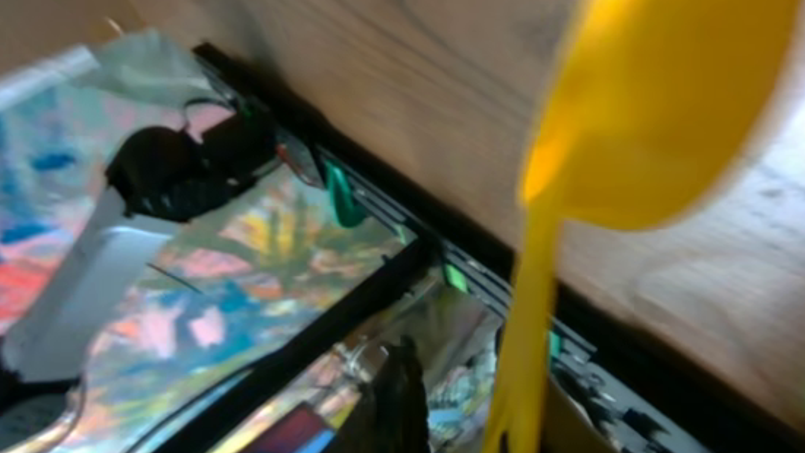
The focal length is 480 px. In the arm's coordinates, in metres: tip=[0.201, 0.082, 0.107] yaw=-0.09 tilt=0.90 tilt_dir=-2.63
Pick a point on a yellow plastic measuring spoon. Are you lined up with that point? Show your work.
Yellow plastic measuring spoon: pixel (683, 27)
Spot straight below the gripper: (723, 116)
Error right in the image: about -0.022 m
Error up in the image: about 0.021 m
Image right, in the arm's axes = (cos(yaw), sin(yaw)) = (cos(-0.09), sin(-0.09)) = (0.996, -0.090)
Image up, in the arm's axes = (-sin(yaw), cos(yaw)) = (0.090, 0.996)
Move = error right * image right + error up * image up = -0.022 * (0.996, -0.090) + 0.021 * (0.090, 0.996) = (-0.020, 0.023) m
New position = tip + move = (0.201, 0.082) + (-0.020, 0.023) = (0.181, 0.105) m
Length of the move = sqrt((-0.020)^2 + 0.023^2) = 0.030 m
Lined up (within 0.02 m)? 0.030 >= 0.02, so no
